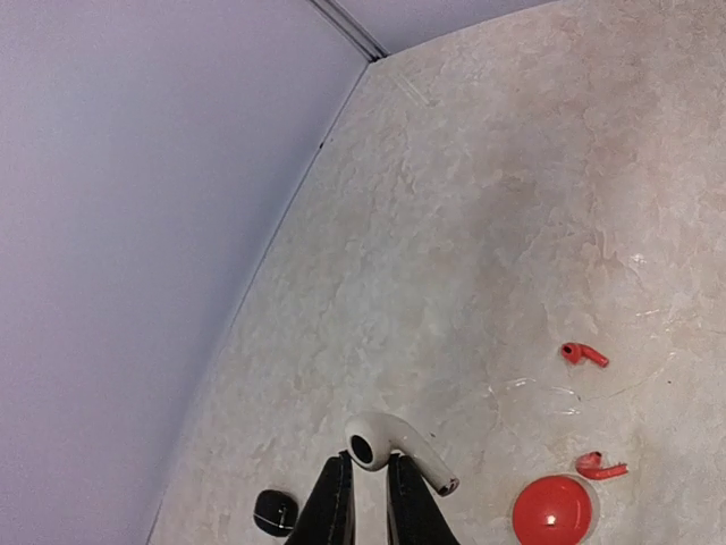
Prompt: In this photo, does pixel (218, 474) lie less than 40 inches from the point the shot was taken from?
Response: Yep

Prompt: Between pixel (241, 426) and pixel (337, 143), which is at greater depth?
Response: Pixel (337, 143) is farther.

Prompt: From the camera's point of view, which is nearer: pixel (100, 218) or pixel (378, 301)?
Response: It looks like pixel (378, 301) is nearer.

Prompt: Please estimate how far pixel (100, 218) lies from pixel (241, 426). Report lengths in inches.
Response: approx 13.9 inches

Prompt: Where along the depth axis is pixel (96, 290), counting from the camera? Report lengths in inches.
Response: Depth: 19.4 inches.

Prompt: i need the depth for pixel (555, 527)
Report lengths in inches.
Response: Roughly 6.9 inches.

